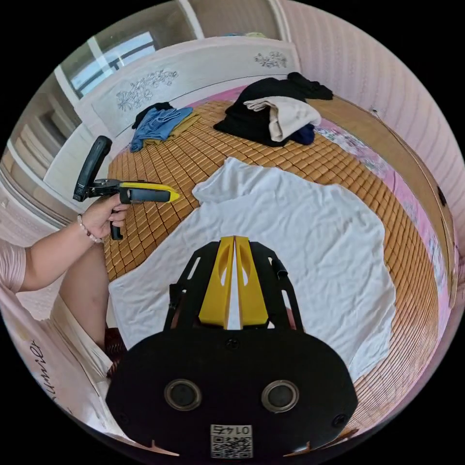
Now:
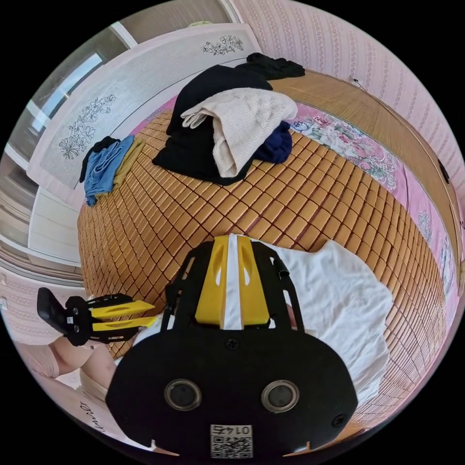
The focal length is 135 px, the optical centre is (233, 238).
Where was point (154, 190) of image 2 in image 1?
[213, 142]
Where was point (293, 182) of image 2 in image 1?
[313, 155]
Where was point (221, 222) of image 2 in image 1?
[268, 162]
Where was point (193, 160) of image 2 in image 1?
[251, 129]
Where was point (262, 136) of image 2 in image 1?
[299, 125]
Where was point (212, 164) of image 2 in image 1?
[265, 133]
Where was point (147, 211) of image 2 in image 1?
[206, 152]
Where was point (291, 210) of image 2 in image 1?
[311, 166]
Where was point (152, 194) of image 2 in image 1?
[212, 144]
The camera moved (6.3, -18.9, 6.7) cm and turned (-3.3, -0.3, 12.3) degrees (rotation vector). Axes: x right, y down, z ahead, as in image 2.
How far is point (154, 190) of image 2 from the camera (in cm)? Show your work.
Same point in image 1: (213, 142)
Lens distortion: too large to triangulate
Estimated depth ≈ 28.1 cm
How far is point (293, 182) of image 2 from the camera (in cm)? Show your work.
Same point in image 1: (313, 155)
Lens distortion: too large to triangulate
Estimated depth ≈ 21.0 cm
